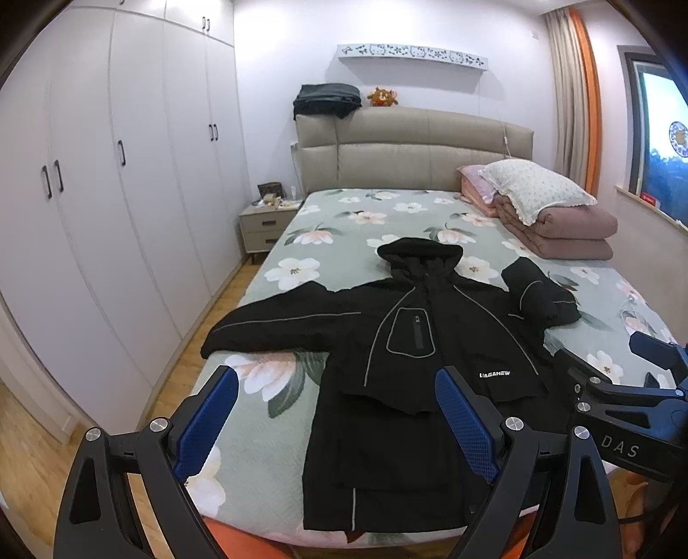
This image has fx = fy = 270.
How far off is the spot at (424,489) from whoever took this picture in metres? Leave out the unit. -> 0.30
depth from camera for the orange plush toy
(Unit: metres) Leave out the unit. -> 1.60
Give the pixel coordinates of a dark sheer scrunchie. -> no dark sheer scrunchie in view
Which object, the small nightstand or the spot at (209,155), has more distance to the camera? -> small nightstand
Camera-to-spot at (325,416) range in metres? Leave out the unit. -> 0.42
